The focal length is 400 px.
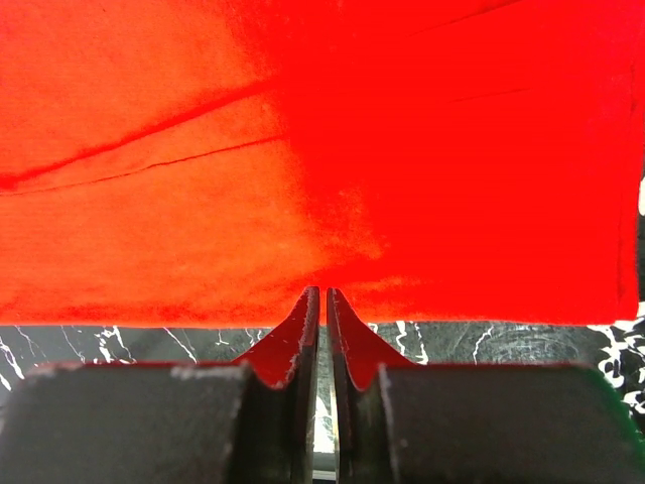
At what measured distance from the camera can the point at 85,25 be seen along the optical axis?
0.191 metres

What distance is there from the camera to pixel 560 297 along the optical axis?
169 mm

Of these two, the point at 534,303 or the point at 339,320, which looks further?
the point at 534,303

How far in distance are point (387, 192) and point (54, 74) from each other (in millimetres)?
187

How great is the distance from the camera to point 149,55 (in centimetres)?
18.6

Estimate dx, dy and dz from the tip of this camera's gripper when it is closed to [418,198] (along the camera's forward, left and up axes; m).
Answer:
(0.023, -0.042, 0.040)

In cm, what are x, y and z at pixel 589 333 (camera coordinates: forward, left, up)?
(17.3, -11.6, -3.9)

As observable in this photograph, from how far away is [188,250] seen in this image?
22.5 centimetres

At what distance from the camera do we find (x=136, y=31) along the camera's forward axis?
7.23 inches

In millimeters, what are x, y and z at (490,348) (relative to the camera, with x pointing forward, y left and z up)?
(191, -80, -50)

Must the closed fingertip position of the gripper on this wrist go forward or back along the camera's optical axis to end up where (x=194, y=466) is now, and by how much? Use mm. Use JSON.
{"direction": "back", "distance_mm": 114}

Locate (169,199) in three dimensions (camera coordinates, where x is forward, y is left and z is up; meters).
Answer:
(0.215, 0.086, 0.026)

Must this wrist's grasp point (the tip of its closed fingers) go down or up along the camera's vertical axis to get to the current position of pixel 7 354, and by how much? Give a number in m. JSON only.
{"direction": "down", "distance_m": 0.075}

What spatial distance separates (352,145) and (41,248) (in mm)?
229

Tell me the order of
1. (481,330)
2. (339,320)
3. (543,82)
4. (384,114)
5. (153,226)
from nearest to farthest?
(339,320)
(543,82)
(384,114)
(481,330)
(153,226)

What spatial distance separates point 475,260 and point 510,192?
0.033 m

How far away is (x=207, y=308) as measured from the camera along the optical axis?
0.775ft

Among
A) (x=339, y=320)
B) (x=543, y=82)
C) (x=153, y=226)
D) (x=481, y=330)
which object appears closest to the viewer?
(x=339, y=320)

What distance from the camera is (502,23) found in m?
0.139

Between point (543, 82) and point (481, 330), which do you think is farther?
point (481, 330)

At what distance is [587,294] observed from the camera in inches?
6.48

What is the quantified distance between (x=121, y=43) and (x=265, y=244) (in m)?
0.119

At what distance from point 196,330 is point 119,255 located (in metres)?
0.067

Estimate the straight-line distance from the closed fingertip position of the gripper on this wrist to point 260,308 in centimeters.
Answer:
8.3

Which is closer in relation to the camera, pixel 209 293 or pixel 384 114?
pixel 384 114

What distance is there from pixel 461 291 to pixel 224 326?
137 mm

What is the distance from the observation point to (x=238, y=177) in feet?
0.644
